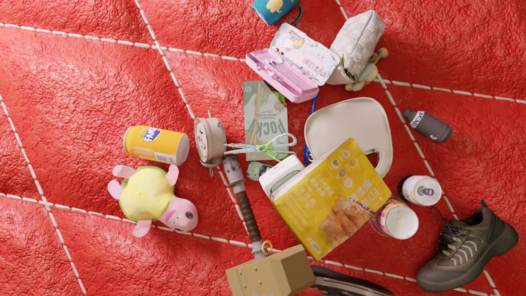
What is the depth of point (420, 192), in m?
0.784
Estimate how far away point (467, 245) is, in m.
0.764
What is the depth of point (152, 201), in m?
0.858
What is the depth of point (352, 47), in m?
0.799
